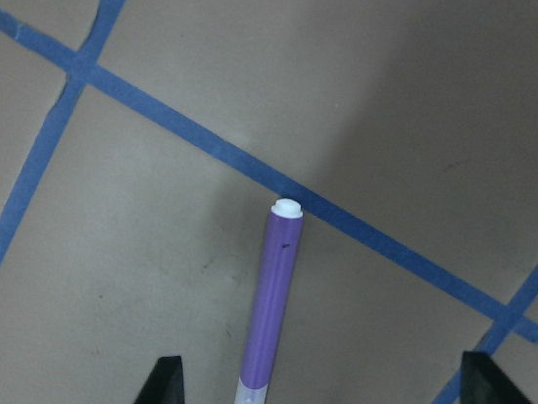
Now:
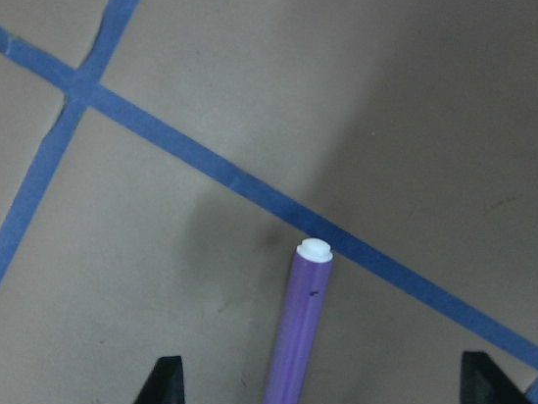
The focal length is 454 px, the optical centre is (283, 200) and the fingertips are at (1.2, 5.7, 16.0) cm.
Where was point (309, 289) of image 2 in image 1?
[282, 242]
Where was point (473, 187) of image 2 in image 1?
[427, 152]
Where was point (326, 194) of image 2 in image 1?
[300, 161]
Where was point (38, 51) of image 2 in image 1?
[43, 36]
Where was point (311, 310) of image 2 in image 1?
[284, 261]
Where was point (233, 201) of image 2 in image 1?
[215, 167]
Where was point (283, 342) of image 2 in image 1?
[262, 293]
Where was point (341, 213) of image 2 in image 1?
[311, 176]
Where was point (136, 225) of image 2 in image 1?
[130, 189]
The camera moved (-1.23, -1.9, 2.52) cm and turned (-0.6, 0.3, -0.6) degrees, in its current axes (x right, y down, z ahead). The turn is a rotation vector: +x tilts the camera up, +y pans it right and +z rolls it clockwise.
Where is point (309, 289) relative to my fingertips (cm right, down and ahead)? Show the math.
In image 1: (282, 242)
Lens distortion: small
Without the rotation = (282, 242) rotated by (0.6, -0.3, 0.6) degrees = (279, 237)
Shift in y = 237 - 289 = -52 px
Pixels from centre = 237 - 200 = 37 px
Depth = (focal length · move down - pixels from centre · move ahead) / shift = (454 · (-1.9) - 37 · 2.52) / (-52) = (-862.6 - 93.24) / (-52) = -955.84 / (-52) = 18.4 cm
Right of the camera = (x - centre x) · depth / focal length = (309 - 283) · 18.4 / 454 = 1.1 cm
Down from the camera = (y - centre y) · depth / focal length = (289 - 200) · 18.4 / 454 = 3.6 cm
Offset = (right, down, depth) - fingertips = (1.1, 3.6, 18.4) - (1.2, 5.7, 16.0) = (-0.1, -2.1, 2.4) cm
Between the fingers? no
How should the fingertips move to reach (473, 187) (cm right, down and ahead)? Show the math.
In image 1: (427, 152)
Lens distortion: small
Without the rotation = (427, 152) rotated by (0.6, -0.3, 0.6) degrees = (425, 149)
Shift in x = 425 - 473 = -48 px
Pixels from centre = 425 - 283 = 142 px
Depth = (focal length · move right - pixels from centre · move ahead) / shift = (454 · (-1.23) - 142 · 2.52) / (-48) = (-558.42 - 357.84) / (-48) = -916.26 / (-48) = 19.1 cm
Right of the camera = (x - centre x) · depth / focal length = (473 - 283) · 19.1 / 454 = 8.0 cm
Down from the camera = (y - centre y) · depth / focal length = (187 - 200) · 19.1 / 454 = -0.5 cm
Offset = (right, down, depth) - fingertips = (8.0, -0.5, 19.1) - (1.2, 5.7, 16.0) = (6.8, -6.2, 3.1) cm
Between the fingers? no
